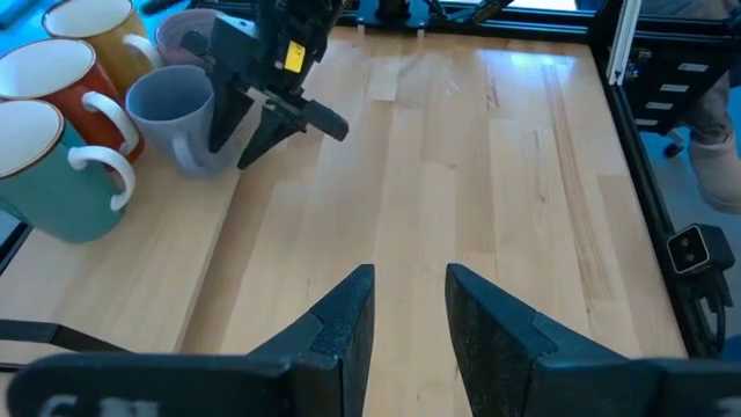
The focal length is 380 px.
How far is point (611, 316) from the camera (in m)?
0.401
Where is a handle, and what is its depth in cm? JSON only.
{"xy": [96, 102], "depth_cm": 36.2}
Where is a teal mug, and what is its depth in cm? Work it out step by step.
Pixel: (63, 196)
Opposite edges: (29, 224), (75, 131)
Size in the image = sqrt((75 - 29)^2 + (224 - 131)^2) = 104 px
Physical size ≈ 9.6 cm
Distance from the camera = focal length * physical size / size in the image = 380 * 9.6 / 104 = 35.1 cm
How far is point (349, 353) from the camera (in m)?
0.062
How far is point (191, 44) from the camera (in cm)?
37.0
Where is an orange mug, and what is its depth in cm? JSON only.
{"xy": [52, 73], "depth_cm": 36.2}
